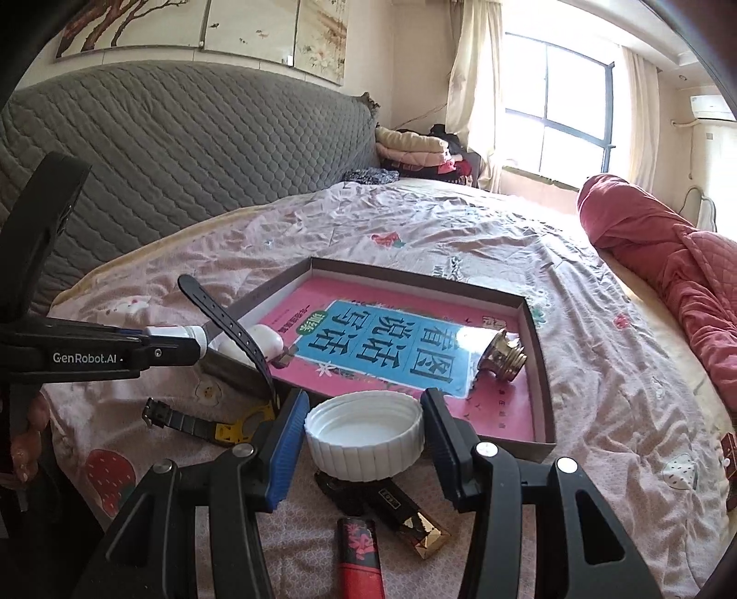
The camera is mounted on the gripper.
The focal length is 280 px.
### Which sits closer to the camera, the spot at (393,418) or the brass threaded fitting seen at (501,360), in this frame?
spot at (393,418)

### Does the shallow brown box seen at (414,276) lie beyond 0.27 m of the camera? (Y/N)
Y

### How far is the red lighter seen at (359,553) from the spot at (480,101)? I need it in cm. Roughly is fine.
295

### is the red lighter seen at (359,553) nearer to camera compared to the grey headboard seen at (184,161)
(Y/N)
Y

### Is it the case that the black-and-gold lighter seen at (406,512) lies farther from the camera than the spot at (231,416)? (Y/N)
N

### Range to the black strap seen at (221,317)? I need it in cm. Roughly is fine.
15

